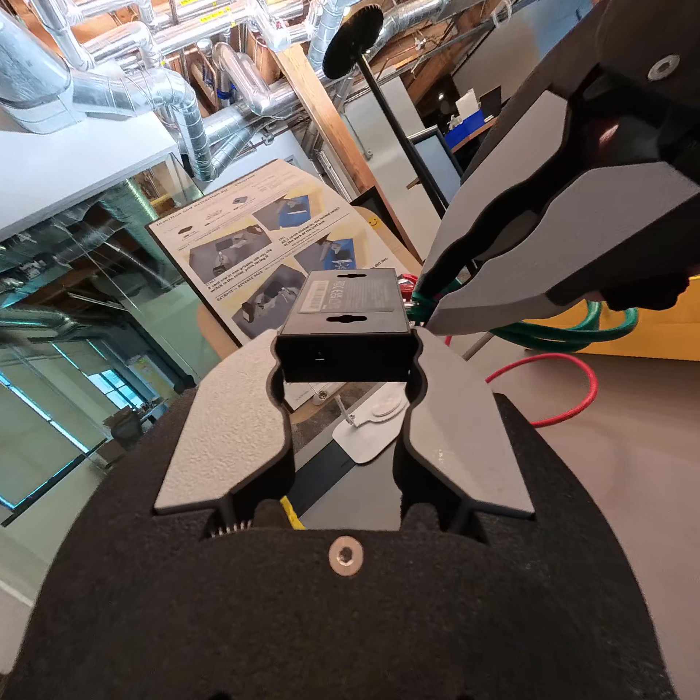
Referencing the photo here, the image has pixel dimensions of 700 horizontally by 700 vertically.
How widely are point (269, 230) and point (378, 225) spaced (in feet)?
0.595

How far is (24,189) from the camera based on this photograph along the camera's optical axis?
6.603ft

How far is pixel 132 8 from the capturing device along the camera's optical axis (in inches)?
85.38

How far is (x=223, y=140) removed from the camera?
3.179 m

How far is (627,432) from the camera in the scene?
0.911 ft

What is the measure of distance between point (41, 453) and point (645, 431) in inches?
215.18

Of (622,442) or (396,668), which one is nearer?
(396,668)

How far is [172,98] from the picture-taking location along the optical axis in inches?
85.65

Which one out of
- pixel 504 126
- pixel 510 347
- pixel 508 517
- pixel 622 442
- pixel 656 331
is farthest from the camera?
pixel 510 347

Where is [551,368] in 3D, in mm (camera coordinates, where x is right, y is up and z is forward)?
(277, -25, 403)

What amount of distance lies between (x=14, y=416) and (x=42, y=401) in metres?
0.633

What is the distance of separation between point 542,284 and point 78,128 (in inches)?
127.10

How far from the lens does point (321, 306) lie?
13.5 cm

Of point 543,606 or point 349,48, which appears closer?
point 543,606

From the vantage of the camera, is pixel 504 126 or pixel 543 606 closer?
pixel 543 606

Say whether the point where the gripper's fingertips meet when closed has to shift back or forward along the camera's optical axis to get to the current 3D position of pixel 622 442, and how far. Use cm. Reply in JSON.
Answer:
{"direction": "forward", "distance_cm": 12.9}

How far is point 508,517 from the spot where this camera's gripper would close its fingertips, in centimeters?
10.0

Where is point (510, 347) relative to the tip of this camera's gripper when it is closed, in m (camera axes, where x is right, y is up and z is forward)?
(0.272, -0.005, 0.351)

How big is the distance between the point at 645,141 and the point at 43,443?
5.638 m

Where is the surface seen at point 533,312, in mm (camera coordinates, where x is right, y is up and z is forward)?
(67, 13, 107)

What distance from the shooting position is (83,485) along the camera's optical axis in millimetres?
3752

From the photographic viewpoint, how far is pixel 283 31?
2.294 m

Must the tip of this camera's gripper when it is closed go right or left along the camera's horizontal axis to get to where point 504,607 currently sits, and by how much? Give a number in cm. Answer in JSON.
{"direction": "right", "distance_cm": 2.4}

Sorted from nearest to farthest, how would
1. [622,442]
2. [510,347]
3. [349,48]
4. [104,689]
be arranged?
[104,689], [622,442], [510,347], [349,48]

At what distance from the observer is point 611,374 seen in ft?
1.115

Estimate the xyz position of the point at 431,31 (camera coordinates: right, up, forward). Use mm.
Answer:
(1258, 4934, 4555)

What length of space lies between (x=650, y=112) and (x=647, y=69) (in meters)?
0.013
